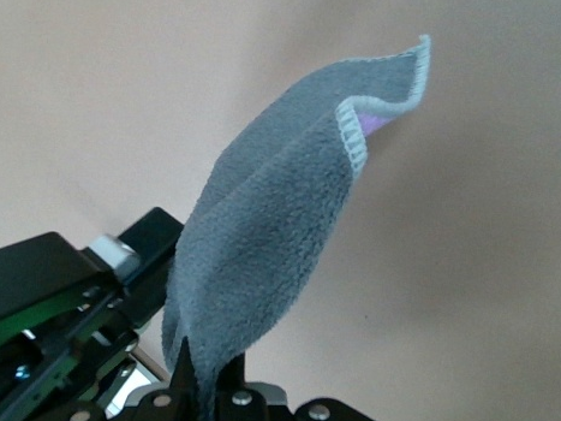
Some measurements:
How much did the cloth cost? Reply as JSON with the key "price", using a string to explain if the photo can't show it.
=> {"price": "can't tell from the photo"}
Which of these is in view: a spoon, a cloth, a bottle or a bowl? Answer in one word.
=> Cloth
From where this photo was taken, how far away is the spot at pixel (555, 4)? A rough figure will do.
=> 28 cm.
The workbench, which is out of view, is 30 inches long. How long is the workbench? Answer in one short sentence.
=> The workbench is 30 inches long.
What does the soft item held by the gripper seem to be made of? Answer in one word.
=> Fabric
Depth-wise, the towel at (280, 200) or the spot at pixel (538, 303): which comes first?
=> The towel at (280, 200).
